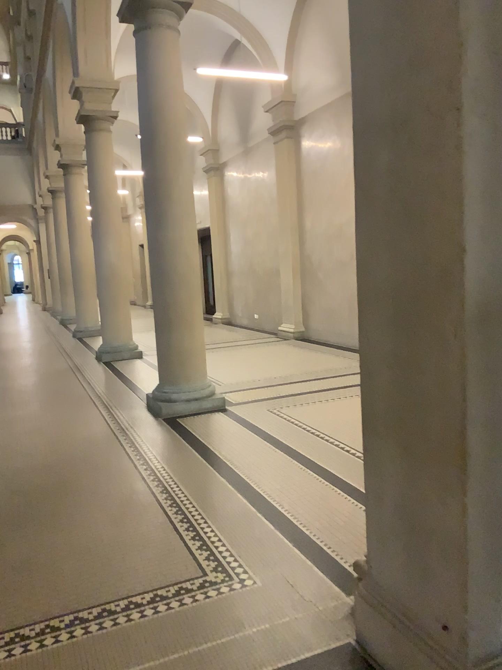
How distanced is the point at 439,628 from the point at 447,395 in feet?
2.59

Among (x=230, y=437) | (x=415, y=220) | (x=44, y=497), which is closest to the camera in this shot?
(x=415, y=220)

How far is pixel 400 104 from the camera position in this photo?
1.75 m

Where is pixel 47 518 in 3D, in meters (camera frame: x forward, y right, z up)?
(3.55, -1.29, -1.21)

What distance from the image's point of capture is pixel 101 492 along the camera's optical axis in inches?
153

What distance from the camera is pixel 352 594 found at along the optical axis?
250cm

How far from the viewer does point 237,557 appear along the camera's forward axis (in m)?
2.93

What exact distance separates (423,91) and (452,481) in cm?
117

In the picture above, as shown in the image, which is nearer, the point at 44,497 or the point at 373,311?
the point at 373,311

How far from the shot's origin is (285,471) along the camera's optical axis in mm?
4066

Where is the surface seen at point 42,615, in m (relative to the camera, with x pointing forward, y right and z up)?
(2.53, -0.94, -1.30)

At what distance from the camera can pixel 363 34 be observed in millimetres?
1862

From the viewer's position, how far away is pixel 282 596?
2557 millimetres

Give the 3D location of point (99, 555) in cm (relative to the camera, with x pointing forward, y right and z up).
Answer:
(304, -82, -124)

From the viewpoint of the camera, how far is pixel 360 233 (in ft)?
6.60

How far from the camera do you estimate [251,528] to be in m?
3.25

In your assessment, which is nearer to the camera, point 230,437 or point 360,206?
point 360,206

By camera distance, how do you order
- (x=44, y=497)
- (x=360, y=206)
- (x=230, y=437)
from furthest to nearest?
1. (x=230, y=437)
2. (x=44, y=497)
3. (x=360, y=206)

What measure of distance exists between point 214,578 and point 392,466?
4.15 ft

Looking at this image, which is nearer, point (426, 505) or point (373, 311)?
point (426, 505)

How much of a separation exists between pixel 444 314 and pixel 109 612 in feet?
6.52

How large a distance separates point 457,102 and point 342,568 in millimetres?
2207

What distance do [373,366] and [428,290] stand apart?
1.34 ft
